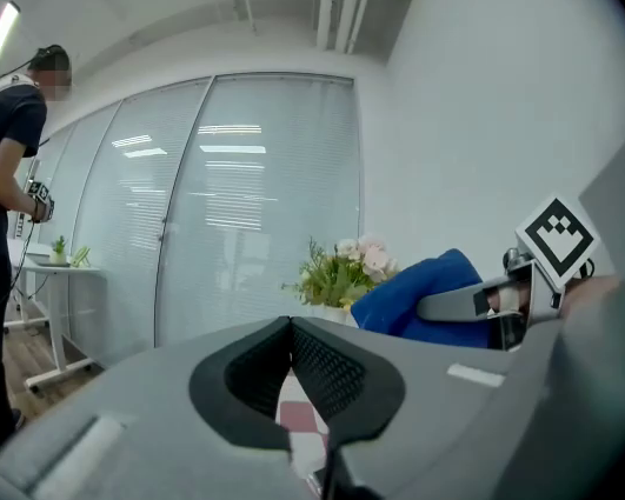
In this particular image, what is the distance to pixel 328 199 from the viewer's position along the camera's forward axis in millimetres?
911

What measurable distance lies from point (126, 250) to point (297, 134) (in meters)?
1.298

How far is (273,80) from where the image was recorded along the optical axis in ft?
3.062

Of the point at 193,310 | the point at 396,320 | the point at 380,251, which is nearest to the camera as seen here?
the point at 396,320

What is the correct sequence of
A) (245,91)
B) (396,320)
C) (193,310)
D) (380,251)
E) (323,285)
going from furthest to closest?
1. (245,91)
2. (193,310)
3. (323,285)
4. (380,251)
5. (396,320)

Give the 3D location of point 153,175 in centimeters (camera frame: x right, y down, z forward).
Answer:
(-100.7, -46.0, 80.5)

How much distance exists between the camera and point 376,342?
80 mm

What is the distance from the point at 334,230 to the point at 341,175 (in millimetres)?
309

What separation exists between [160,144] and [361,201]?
4.503 feet

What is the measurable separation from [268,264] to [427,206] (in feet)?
2.640

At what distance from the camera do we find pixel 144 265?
0.774m

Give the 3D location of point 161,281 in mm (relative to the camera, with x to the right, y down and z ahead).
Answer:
(-836, 201, 790)

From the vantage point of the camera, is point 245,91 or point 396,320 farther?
point 245,91

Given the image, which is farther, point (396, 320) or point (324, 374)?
point (396, 320)

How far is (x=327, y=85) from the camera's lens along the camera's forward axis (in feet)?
3.181

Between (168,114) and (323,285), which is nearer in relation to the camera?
(323,285)

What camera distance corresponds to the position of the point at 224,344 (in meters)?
0.072

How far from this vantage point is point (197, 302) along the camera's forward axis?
811 millimetres

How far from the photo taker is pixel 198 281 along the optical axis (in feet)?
2.681

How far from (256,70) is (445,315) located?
1.664 m

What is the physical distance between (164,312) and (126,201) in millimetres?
785

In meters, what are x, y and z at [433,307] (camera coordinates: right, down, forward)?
(0.119, 0.058, 0.158)

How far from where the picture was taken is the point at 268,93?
0.921m
